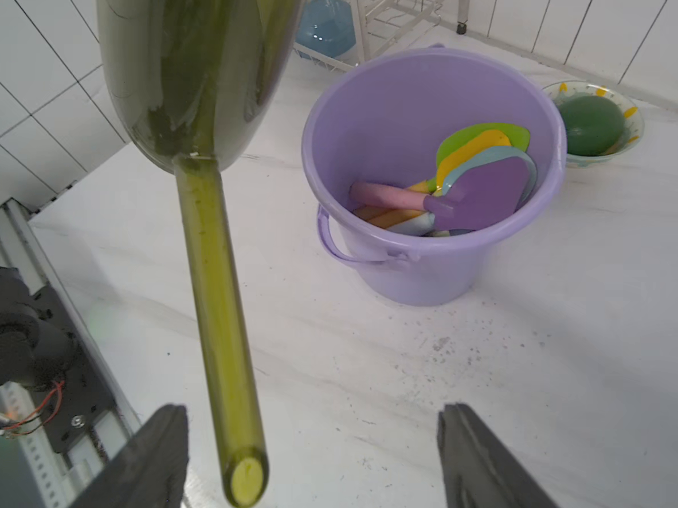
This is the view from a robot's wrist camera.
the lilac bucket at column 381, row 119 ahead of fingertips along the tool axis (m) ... 0.356
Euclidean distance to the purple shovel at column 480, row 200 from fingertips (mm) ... 301
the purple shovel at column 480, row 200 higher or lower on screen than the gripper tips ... higher
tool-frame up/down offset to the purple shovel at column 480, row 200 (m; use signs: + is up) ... -0.065
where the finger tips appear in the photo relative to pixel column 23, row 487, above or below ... above
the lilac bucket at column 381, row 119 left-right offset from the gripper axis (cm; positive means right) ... 7.1
